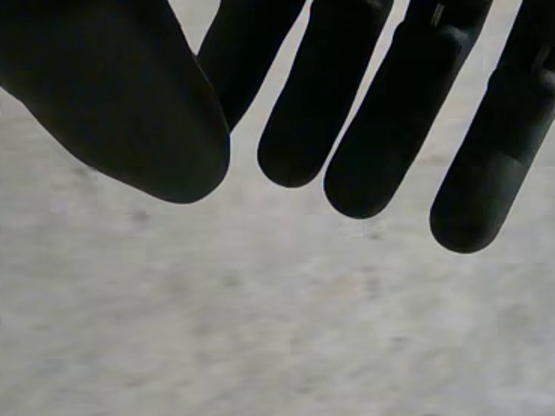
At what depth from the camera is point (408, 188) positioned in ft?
2.338

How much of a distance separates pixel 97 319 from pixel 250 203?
0.617 feet

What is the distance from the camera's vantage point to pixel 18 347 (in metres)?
0.487

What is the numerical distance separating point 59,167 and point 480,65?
56.6cm

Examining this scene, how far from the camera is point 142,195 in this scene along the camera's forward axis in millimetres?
553

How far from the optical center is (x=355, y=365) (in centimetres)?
64.5

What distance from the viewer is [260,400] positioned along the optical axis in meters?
0.586

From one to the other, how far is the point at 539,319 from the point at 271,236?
1.396 ft

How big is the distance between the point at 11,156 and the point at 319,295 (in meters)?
0.329

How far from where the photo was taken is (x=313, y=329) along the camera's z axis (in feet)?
2.051

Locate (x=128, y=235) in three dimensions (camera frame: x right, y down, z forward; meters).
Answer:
(-0.136, 0.025, 0.543)

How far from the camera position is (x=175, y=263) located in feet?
1.840

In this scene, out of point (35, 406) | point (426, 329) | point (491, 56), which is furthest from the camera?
point (491, 56)

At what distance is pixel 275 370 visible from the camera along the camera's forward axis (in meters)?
0.597

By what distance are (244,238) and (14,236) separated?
21.3cm

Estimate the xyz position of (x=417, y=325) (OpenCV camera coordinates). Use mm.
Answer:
(165, 139, 693)

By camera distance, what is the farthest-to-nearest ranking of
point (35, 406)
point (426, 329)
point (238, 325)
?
point (426, 329)
point (238, 325)
point (35, 406)

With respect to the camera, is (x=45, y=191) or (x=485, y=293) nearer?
(x=45, y=191)

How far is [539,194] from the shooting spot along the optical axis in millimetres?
827

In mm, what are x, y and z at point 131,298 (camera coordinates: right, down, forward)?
(-132, 82, 537)

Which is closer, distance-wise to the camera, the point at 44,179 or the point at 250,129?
the point at 44,179

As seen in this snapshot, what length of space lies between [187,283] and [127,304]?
60mm

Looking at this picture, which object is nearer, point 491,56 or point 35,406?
point 35,406
